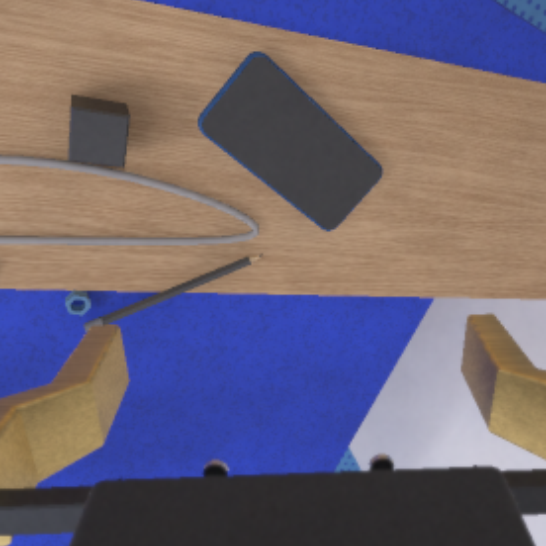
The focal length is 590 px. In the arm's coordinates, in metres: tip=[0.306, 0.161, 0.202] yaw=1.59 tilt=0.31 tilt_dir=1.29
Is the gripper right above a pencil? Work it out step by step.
Pencil: at (173, 291)
Where the gripper would land: (172, 116)
Error right in the picture ≈ -0.018 m
Error up in the picture ≈ -0.134 m
Picture right, in the arm's axes = (cos(yaw), sin(yaw)) = (cos(1.59), sin(1.59)) = (-0.019, 1.000)
Picture up, in the arm's axes = (-sin(yaw), cos(yaw)) = (-1.000, -0.019)
Move = error right · picture right + error up · picture up = -0.018 · (-0.019, 1.000) + (-0.134) · (-1.000, -0.019) = (0.134, -0.015) m
Goal = tip + move = (0.306, 0.161) + (0.134, -0.015) = (0.440, 0.146) m
Length of the move = √(0.134² + (-0.015)²) = 0.135 m
Lined up (within 0.02 m)? 0.135 ≥ 0.02, so no
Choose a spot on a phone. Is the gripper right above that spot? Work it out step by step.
Phone: at (289, 141)
Where the gripper would land: (172, 116)
Error right in the picture ≈ 0.082 m
Error up in the picture ≈ -0.025 m
Picture right, in the arm's axes = (cos(yaw), sin(yaw)) = (cos(1.59), sin(1.59)) = (-0.019, 1.000)
Picture up, in the arm's axes = (-sin(yaw), cos(yaw)) = (-1.000, -0.019)
Move = error right · picture right + error up · picture up = 0.082 · (-0.019, 1.000) + (-0.025) · (-1.000, -0.019) = (0.023, 0.082) m
Goal = tip + move = (0.306, 0.161) + (0.023, 0.082) = (0.329, 0.243) m
Length of the move = √(0.023² + 0.082²) = 0.085 m
Lined up (within 0.02 m)? 0.085 ≥ 0.02, so no
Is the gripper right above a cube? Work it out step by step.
Cube: at (97, 131)
Where the gripper would land: (172, 116)
Error right in the picture ≈ -0.049 m
Error up in the picture ≈ 0.005 m (measured in the arm's xy plane; from this camera angle, the point appears below the landing spot)
Picture right, in the arm's axes = (cos(yaw), sin(yaw)) = (cos(1.59), sin(1.59)) = (-0.019, 1.000)
Picture up, in the arm's axes = (-sin(yaw), cos(yaw)) = (-1.000, -0.019)
Move = error right · picture right + error up · picture up = -0.049 · (-0.019, 1.000) + 0.005 · (-1.000, -0.019) = (-0.004, -0.049) m
Goal = tip + move = (0.306, 0.161) + (-0.004, -0.049) = (0.302, 0.112) m
Length of the move = √((-0.004)² + (-0.049)²) = 0.049 m
Lined up (within 0.02 m)? 0.049 ≥ 0.02, so no
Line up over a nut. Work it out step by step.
Nut: at (82, 307)
Where the gripper would land: (172, 116)
Error right in the picture ≈ -0.086 m
Error up in the picture ≈ -0.135 m
Picture right, in the arm's axes = (cos(yaw), sin(yaw)) = (cos(1.59), sin(1.59)) = (-0.019, 1.000)
Picture up, in the arm's axes = (-sin(yaw), cos(yaw)) = (-1.000, -0.019)
Move = error right · picture right + error up · picture up = -0.086 · (-0.019, 1.000) + (-0.135) · (-1.000, -0.019) = (0.137, -0.083) m
Goal = tip + move = (0.306, 0.161) + (0.137, -0.083) = (0.443, 0.078) m
Length of the move = √(0.137² + (-0.083)²) = 0.160 m
Lined up before the move (within 0.02 m)? 0.160 ≥ 0.02, so no
